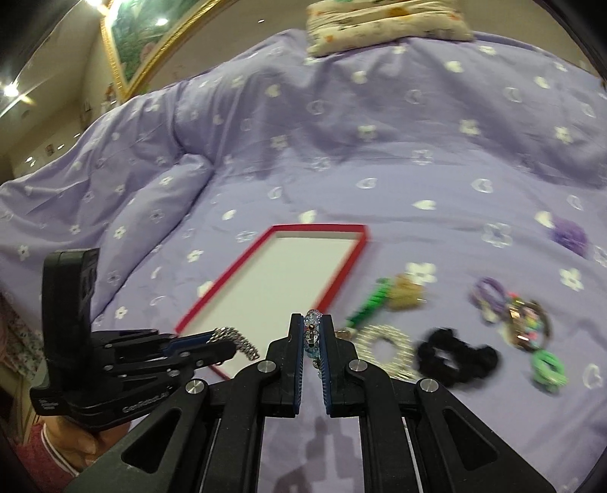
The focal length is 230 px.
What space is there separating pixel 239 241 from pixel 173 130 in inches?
27.37

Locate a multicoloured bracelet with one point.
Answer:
(527,322)

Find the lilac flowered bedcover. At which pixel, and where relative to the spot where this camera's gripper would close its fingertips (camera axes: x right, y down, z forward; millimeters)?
[340,114], offset (78, -388, 353)

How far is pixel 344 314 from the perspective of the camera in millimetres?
276

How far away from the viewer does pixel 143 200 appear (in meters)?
0.63

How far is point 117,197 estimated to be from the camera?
2.083 ft

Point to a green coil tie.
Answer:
[370,303]

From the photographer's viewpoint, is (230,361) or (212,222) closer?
(230,361)

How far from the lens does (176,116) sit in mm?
716

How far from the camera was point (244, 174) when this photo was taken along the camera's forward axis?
67.1 cm

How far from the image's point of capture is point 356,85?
0.44 metres

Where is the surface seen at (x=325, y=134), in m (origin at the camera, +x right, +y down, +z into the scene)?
(0.042, -0.311, 0.516)

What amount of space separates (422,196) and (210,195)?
65.9 centimetres

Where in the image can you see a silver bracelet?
(386, 349)

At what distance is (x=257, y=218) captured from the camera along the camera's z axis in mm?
548

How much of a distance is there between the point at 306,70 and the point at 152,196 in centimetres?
61.4

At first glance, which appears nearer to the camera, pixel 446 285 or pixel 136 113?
pixel 446 285

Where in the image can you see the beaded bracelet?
(311,327)

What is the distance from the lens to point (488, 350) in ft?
0.53

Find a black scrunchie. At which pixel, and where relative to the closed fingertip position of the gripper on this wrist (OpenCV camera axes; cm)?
(455, 356), offset (14.0, 5.6, 5.0)

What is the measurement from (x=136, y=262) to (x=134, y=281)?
8.8 centimetres

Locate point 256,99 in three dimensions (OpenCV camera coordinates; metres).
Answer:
(-0.147, -0.453, 0.536)

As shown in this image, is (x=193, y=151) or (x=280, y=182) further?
(x=193, y=151)
